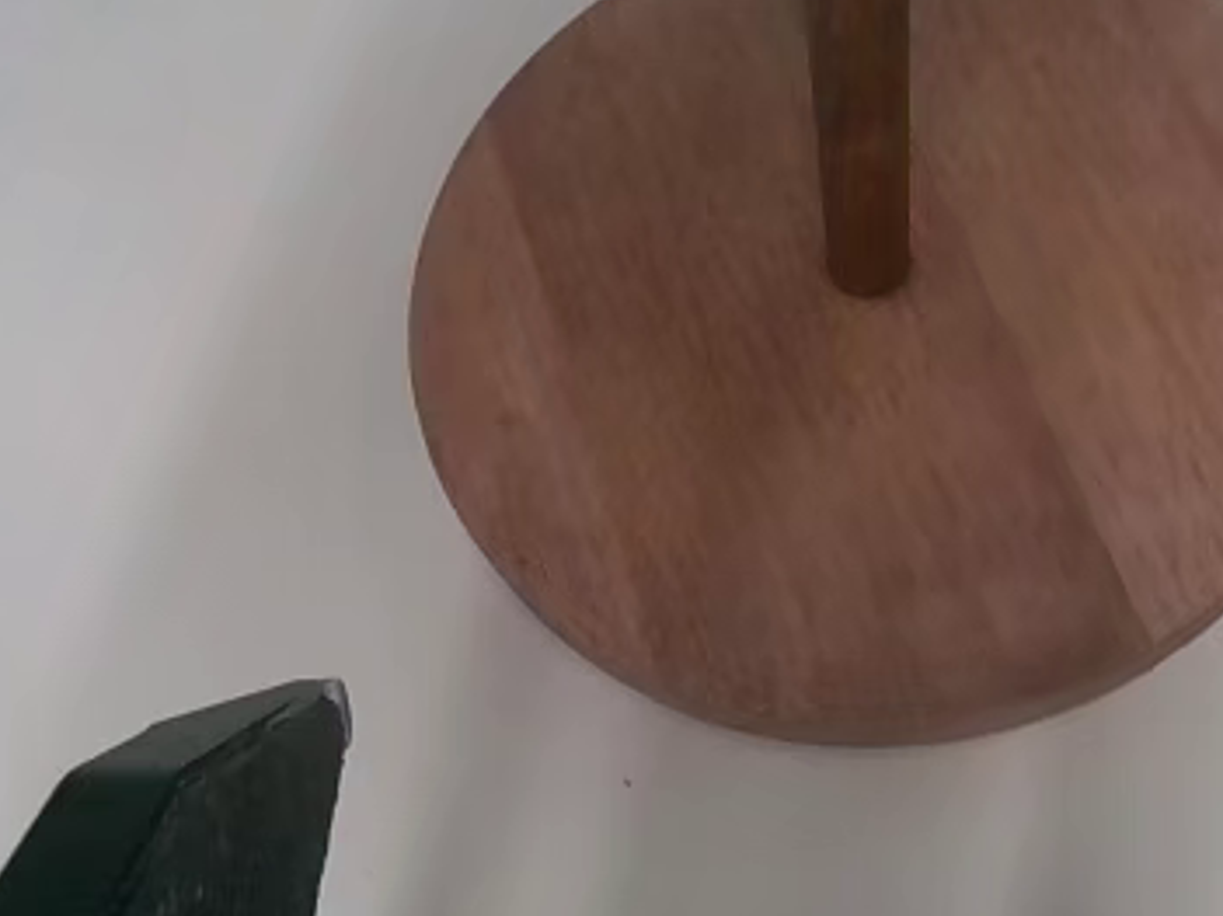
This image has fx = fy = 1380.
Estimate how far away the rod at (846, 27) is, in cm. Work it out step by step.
Actual span ≈ 1.1 cm
Edge pixels: (804, 28), (905, 27)
Apparent span = √((905 − 804)² + (28 − 27)²) = 101 px
Distance from the camera = focal length × actual span / apparent span = 1380 × 1.1 / 101 = 15.0 cm
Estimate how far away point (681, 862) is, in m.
0.187
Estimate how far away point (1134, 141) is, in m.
0.200
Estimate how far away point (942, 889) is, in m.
0.179
